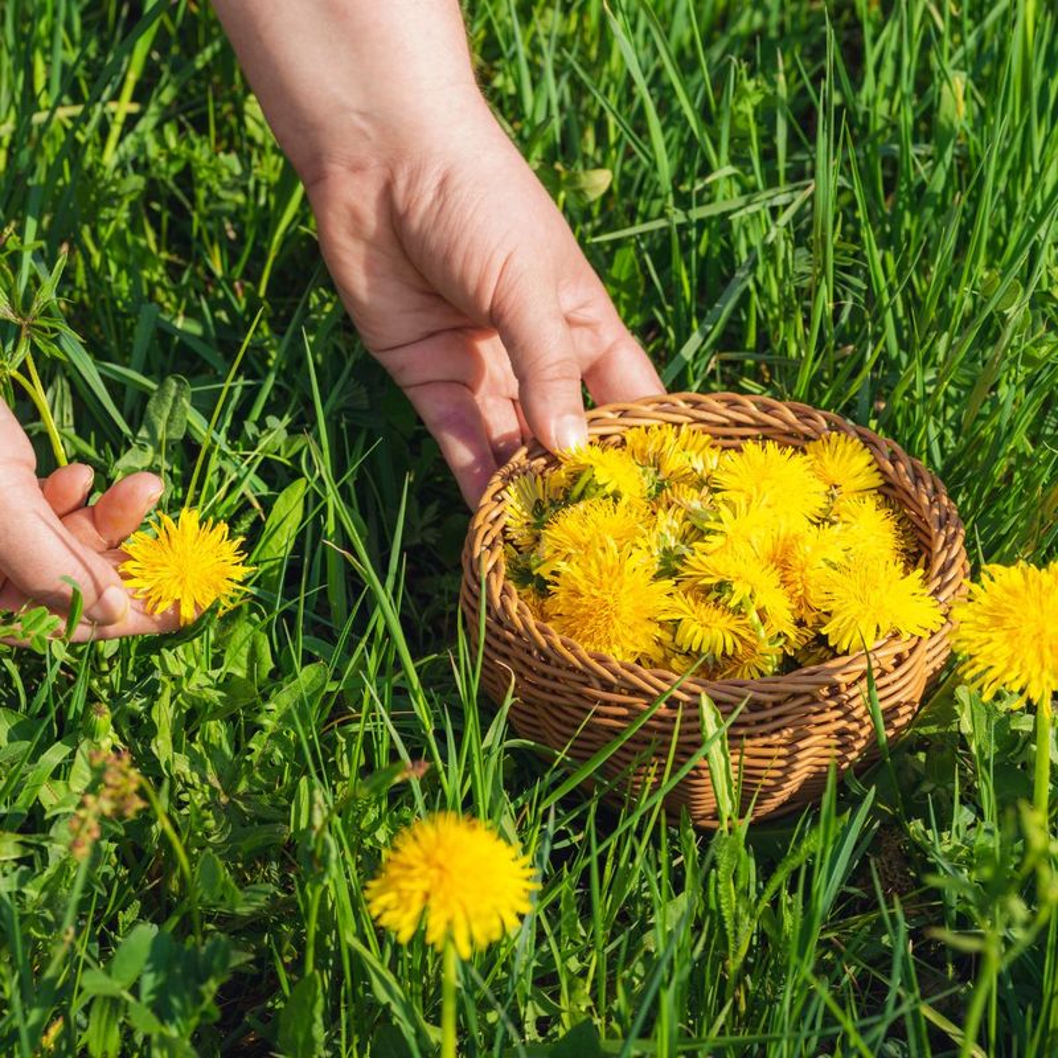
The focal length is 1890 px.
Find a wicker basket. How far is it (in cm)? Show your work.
Position in the image: (763, 706)
Endpoints: (486, 671), (946, 611)
Apparent span = sqrt((946 - 486)**2 + (671 - 611)**2) = 464 px
True span ~ 16.5 cm
Distance = focal length * true span / apparent span = 1890 * 16.5 / 464 = 67.2 cm
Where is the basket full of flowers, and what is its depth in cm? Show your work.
Position in the image: (712, 595)
Endpoints: (466, 603), (962, 587)
Apparent span = sqrt((962 - 466)**2 + (603 - 587)**2) = 496 px
True span ~ 18.0 cm
Distance = focal length * true span / apparent span = 1890 * 18.0 / 496 = 68.6 cm
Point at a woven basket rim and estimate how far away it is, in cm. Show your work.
Position in the image: (691, 681)
Endpoints: (472, 519), (960, 590)
Apparent span = sqrt((960 - 472)**2 + (590 - 519)**2) = 493 px
True span ~ 17.2 cm
Distance = focal length * true span / apparent span = 1890 * 17.2 / 493 = 65.9 cm
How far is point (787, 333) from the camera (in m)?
0.83
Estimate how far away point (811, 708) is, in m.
0.65
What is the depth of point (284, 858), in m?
0.68
